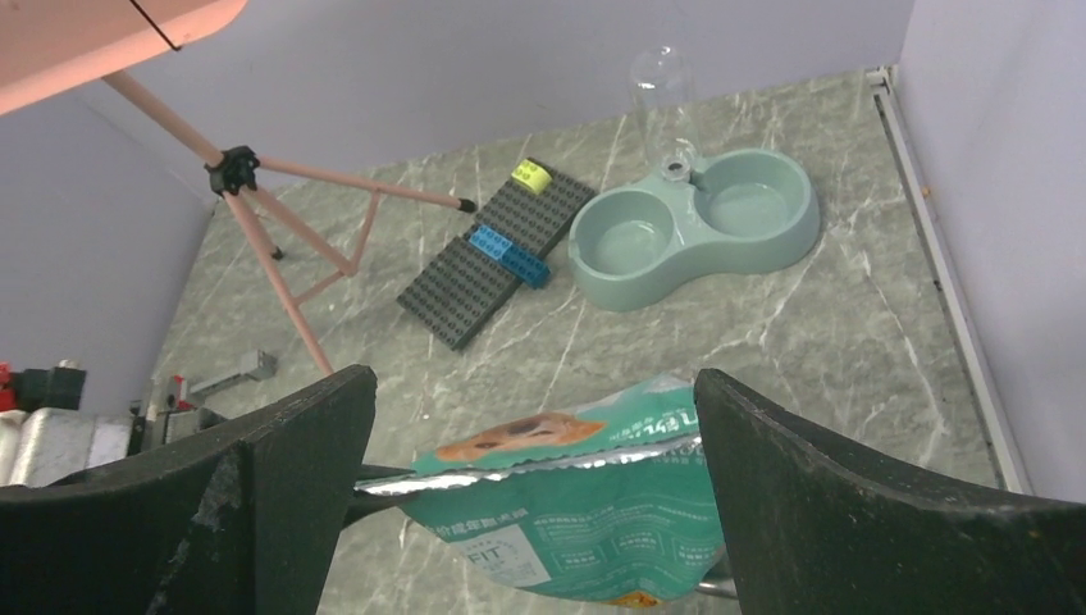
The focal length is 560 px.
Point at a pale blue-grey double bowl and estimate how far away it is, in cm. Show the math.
Position in the image: (661, 233)
Endpoints: (571, 261), (814, 193)
Span in pixels = sqrt((814 - 571)^2 + (261 - 193)^2) = 252 px
True span: about 28.7 cm
Distance = focal length * true span / span in pixels = 560 * 28.7 / 252 = 63.8 cm
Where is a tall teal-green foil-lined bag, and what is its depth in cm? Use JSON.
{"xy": [567, 499], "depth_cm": 30.0}
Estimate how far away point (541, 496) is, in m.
0.298
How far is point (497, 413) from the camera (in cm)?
67.3
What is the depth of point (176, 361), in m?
0.883
